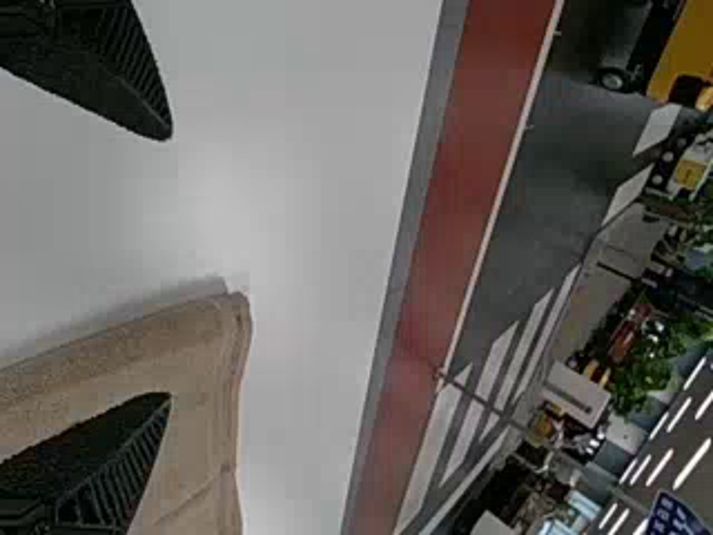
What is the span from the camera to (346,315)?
1.767ft

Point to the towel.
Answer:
[217,391]

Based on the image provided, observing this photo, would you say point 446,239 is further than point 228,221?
Yes

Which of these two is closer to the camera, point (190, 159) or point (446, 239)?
point (190, 159)

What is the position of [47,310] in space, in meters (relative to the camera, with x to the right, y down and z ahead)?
(-0.181, 0.026, 0.285)

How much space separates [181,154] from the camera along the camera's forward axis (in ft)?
0.995

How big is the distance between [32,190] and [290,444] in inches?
16.62

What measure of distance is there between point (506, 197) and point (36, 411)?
10.454 feet

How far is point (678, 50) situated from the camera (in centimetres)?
306.0

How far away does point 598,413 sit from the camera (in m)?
6.842

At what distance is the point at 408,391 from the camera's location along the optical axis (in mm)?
3424

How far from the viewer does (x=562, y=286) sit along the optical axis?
19.332 feet

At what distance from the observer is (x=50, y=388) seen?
0.951ft

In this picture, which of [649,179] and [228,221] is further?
[649,179]

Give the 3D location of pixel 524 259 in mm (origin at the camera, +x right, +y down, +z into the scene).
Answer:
(1449, -67, 4128)

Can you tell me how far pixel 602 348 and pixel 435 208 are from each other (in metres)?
8.976

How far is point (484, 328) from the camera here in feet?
13.522

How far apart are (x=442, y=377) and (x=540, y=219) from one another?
1.528 meters
